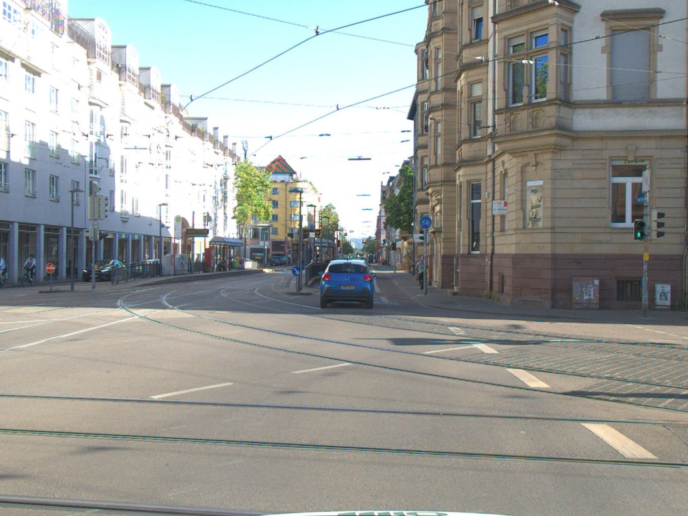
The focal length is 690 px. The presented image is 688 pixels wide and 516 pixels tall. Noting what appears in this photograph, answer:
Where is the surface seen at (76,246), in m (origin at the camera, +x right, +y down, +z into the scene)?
(-21.80, -0.93, 57.05)

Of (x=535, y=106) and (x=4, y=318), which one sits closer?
(x=4, y=318)

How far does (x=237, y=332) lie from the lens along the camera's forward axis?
15.4 metres

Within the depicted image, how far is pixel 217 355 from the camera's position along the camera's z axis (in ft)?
39.5

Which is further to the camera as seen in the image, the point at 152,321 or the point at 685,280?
the point at 685,280

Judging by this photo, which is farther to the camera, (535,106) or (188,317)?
(535,106)

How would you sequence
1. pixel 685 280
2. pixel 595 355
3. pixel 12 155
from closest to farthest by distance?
pixel 595 355, pixel 685 280, pixel 12 155

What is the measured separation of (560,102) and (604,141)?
1834 millimetres

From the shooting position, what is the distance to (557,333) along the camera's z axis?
15.5m

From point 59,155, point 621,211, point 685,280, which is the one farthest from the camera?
point 59,155

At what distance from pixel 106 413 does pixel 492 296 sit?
68.3ft

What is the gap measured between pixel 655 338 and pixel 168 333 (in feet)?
34.6

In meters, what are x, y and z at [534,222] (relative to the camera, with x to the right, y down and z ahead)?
(6.38, -1.12, 23.17)

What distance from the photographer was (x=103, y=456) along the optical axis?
20.5 feet

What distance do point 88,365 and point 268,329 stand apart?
5.35 m

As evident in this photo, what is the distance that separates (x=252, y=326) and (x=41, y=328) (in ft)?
15.5

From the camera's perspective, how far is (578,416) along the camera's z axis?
7.60m

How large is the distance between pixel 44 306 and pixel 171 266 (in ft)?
81.6

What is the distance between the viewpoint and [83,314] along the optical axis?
19353 mm

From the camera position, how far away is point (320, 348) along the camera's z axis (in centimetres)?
1280

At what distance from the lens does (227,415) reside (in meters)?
7.64

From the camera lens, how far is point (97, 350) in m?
12.5

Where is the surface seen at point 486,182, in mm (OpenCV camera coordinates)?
(5965, -3001, 28957)
